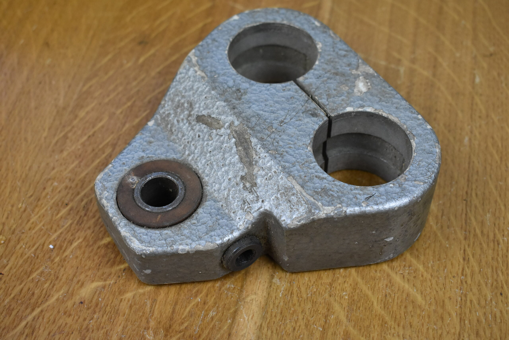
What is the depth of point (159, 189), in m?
0.25
